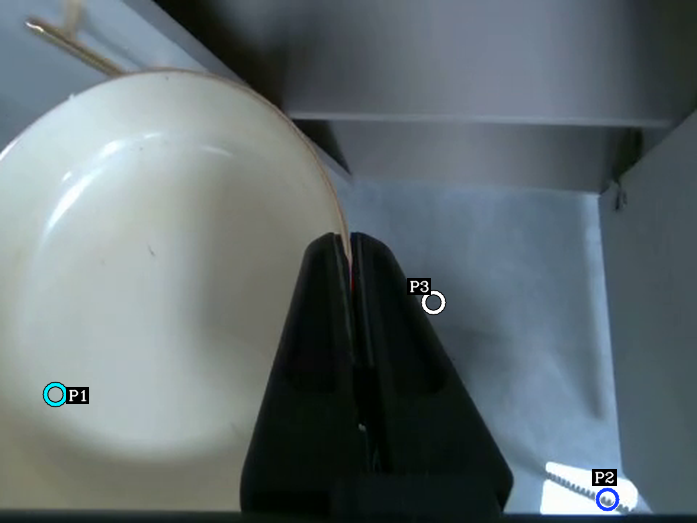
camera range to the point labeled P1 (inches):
6.5
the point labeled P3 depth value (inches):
36.8
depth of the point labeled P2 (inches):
34.1
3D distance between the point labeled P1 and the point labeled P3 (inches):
32.1
